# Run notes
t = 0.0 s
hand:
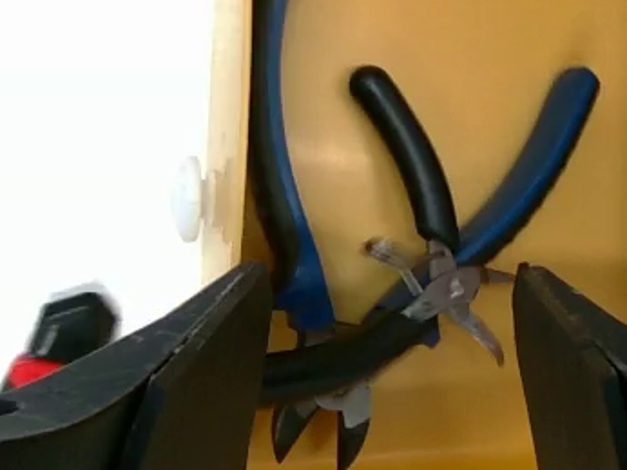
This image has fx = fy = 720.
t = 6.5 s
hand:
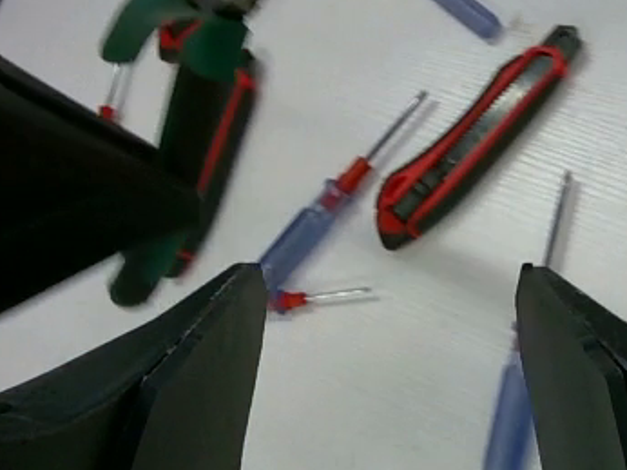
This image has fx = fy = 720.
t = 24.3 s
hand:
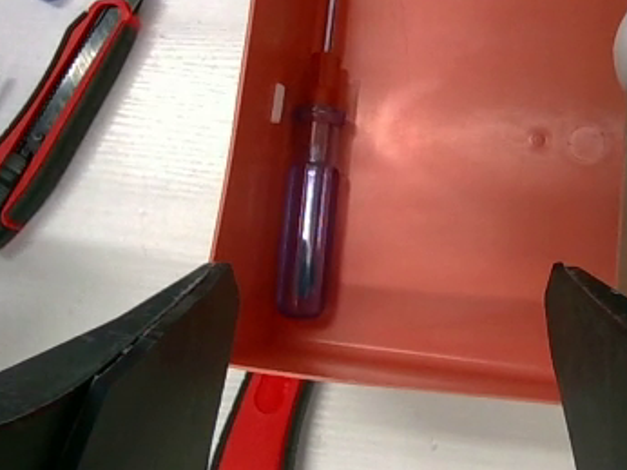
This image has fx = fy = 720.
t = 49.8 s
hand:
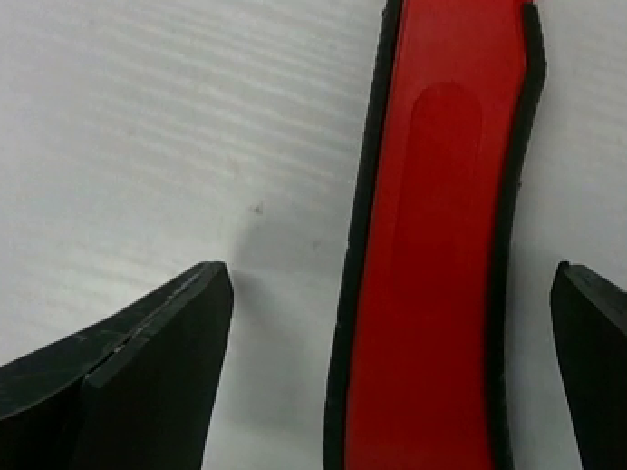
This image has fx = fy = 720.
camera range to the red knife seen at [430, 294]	13.2 centimetres
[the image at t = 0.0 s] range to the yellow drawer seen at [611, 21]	23.6 centimetres
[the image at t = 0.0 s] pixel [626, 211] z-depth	24.5 centimetres
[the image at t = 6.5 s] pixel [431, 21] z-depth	43.3 centimetres
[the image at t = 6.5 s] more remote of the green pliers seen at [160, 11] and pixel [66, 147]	the green pliers seen at [160, 11]
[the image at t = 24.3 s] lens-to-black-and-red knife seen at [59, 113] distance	37.6 centimetres
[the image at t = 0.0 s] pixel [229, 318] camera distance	12.1 centimetres
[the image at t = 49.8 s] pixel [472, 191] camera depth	12.8 centimetres
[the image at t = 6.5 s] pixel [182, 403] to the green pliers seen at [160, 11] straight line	20.2 centimetres
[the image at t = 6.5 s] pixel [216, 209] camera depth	49.0 centimetres
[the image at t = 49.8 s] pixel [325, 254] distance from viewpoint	15.4 centimetres
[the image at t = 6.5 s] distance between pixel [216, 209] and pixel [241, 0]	28.5 centimetres
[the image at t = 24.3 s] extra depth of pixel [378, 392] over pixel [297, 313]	7.8 centimetres
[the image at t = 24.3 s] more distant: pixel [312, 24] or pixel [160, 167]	pixel [160, 167]
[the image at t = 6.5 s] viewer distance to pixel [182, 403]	9.8 centimetres
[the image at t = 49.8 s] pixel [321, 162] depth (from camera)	15.0 centimetres
